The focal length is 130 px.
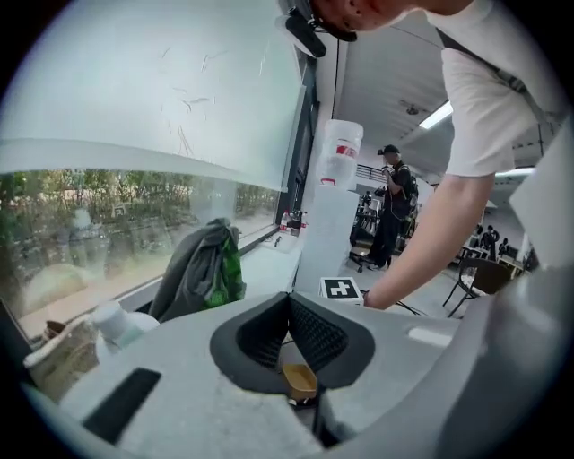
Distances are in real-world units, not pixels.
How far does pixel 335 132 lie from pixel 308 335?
103.7 cm

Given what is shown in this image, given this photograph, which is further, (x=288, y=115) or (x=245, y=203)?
(x=288, y=115)

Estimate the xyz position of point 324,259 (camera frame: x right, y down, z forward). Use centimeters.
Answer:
(26.5, 21.7, 91.2)

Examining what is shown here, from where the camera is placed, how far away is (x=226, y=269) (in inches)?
12.73

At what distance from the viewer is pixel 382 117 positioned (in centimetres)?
206.0

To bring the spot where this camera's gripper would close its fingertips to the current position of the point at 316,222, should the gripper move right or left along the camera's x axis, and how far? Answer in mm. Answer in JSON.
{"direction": "right", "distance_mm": 187}

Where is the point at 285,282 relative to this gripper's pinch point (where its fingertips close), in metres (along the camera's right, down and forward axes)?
(-0.011, 0.189, 0.467)

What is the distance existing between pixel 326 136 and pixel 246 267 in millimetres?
980

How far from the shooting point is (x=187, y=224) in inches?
17.99

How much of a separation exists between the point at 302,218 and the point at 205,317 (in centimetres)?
136.5

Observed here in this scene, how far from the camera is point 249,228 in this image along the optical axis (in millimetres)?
976

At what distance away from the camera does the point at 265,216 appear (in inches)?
48.64

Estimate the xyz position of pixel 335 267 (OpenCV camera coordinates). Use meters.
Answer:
(0.352, 0.279, 0.910)

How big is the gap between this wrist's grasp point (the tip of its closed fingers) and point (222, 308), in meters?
0.060

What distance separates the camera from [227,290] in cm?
31.1

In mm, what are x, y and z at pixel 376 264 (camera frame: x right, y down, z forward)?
(1385, 562, 1826)

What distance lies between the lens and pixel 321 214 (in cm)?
85.0

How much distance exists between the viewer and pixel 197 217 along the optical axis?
499 mm

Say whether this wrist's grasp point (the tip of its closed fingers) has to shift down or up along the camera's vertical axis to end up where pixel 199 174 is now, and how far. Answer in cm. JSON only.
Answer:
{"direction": "up", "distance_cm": 24.3}

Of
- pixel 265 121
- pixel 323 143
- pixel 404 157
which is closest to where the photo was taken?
pixel 265 121

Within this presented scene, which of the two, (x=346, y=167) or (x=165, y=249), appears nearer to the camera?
(x=165, y=249)

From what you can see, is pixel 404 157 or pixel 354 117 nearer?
pixel 354 117

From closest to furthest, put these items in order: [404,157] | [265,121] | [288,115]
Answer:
[265,121]
[288,115]
[404,157]

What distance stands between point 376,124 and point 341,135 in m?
3.023

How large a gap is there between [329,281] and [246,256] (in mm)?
583

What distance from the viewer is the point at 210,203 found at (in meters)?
0.550
